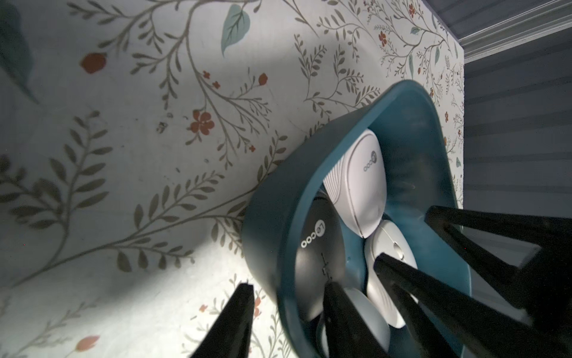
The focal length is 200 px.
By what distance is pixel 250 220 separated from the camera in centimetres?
11.7

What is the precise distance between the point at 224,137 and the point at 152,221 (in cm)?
5.5

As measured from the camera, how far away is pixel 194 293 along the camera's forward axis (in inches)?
4.34

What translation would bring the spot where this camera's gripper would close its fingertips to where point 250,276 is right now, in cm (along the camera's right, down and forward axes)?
(-2.2, 0.9, 3.5)

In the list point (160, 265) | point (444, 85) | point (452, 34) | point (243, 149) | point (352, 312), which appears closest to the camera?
point (352, 312)

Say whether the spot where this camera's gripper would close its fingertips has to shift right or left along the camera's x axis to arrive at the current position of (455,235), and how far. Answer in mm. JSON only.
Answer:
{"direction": "right", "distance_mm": 129}

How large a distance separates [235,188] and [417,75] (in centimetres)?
29.1

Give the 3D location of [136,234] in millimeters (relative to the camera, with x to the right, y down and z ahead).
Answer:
(-71, 25, 95)

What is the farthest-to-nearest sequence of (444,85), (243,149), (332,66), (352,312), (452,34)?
(452,34) → (444,85) → (332,66) → (243,149) → (352,312)

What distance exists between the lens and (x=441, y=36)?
0.32 metres

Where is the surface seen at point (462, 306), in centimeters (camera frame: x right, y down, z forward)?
(7.6, 5.1, 8.5)

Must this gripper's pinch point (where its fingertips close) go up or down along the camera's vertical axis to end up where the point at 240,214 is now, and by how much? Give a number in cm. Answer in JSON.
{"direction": "up", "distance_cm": 3.0}

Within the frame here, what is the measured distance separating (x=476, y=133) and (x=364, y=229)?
0.47 metres

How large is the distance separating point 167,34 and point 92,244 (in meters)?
0.10

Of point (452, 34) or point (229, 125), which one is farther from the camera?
point (452, 34)

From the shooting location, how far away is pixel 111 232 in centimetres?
9.0

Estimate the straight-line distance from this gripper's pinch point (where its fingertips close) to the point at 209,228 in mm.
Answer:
53

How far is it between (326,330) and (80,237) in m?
0.11

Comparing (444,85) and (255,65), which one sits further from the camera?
(444,85)

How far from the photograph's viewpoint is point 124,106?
92 millimetres

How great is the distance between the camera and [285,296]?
0.244ft

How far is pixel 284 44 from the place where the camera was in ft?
0.47

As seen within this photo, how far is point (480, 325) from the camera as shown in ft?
0.26

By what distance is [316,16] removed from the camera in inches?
6.36

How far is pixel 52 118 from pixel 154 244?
0.06 metres

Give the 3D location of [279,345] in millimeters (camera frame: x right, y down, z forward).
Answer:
(-4, 110, 141)
